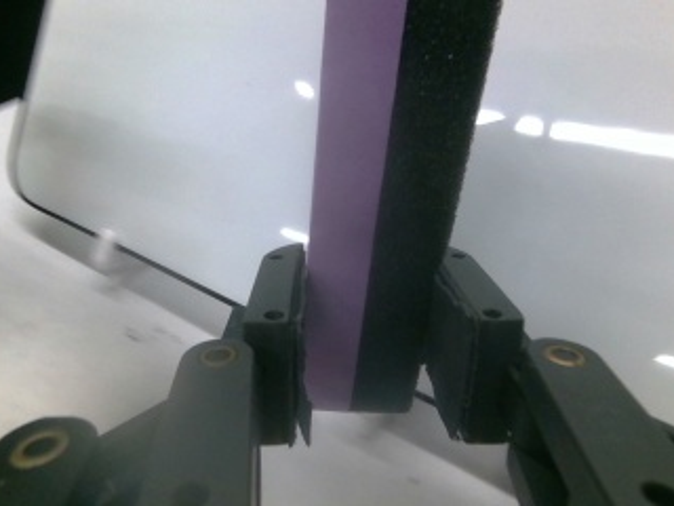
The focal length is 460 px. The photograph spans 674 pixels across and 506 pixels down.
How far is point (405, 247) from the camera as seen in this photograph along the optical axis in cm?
7.8

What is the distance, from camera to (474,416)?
0.248 ft

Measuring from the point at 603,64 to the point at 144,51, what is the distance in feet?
0.716

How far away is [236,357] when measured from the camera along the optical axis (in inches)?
2.58

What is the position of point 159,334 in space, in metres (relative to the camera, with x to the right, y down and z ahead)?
(-0.093, 0.042, 0.236)

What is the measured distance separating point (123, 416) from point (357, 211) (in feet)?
0.591

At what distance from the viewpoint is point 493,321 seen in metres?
0.070

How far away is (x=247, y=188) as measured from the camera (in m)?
0.214

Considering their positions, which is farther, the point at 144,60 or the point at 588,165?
the point at 144,60

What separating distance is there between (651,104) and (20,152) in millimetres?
338

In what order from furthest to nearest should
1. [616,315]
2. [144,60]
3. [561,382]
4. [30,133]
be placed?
1. [30,133]
2. [144,60]
3. [616,315]
4. [561,382]

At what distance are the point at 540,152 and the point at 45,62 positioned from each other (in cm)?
29.4

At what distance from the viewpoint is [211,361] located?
0.216 ft

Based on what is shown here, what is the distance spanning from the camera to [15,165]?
0.291 metres

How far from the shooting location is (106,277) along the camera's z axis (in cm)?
26.8

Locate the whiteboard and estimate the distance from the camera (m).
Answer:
(171, 135), 0.234 m

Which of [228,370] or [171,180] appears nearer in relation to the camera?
[228,370]

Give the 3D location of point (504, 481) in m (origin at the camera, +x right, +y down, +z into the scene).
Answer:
(0.064, 0.088, 0.178)
